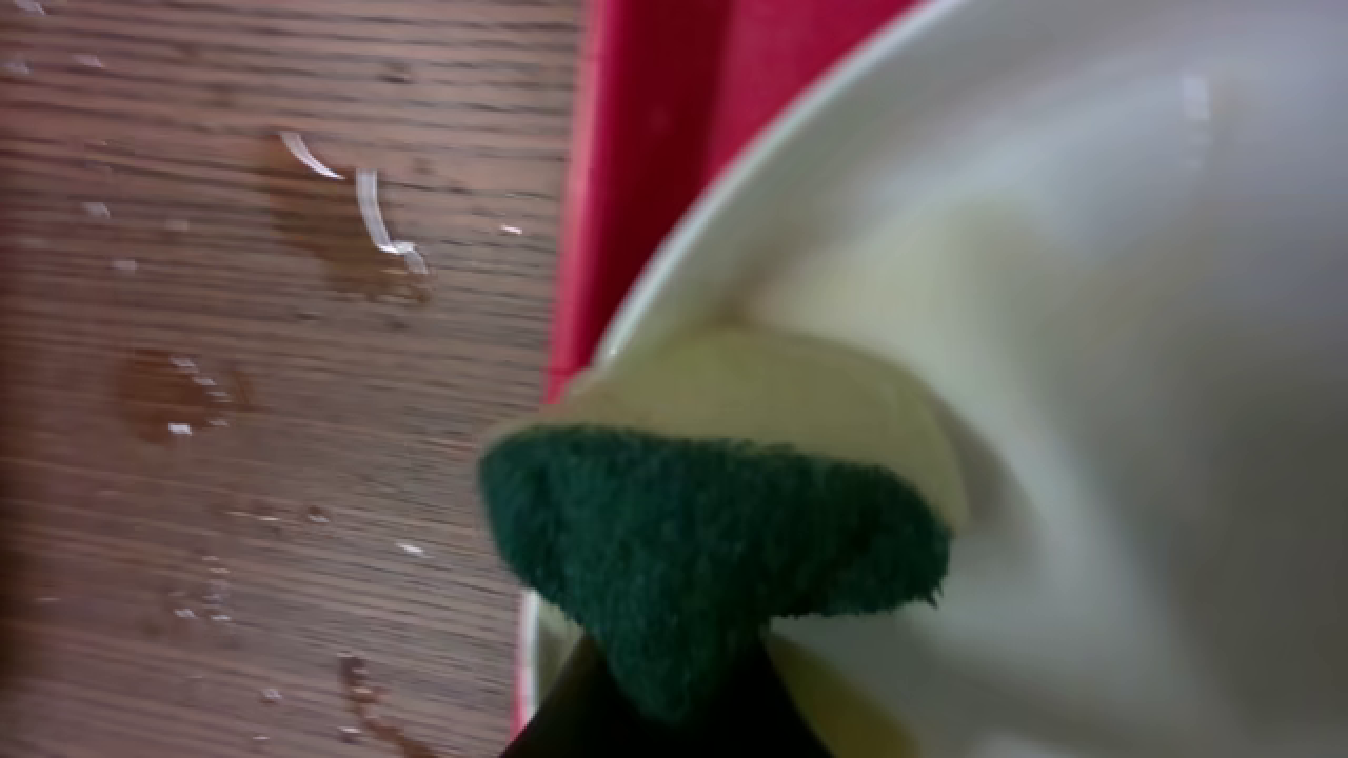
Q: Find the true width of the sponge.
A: To grasp the sponge, the gripper must open about 3.3 cm.
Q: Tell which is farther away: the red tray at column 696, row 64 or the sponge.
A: In this photo, of the red tray at column 696, row 64 and the sponge, the more distant one is the red tray.
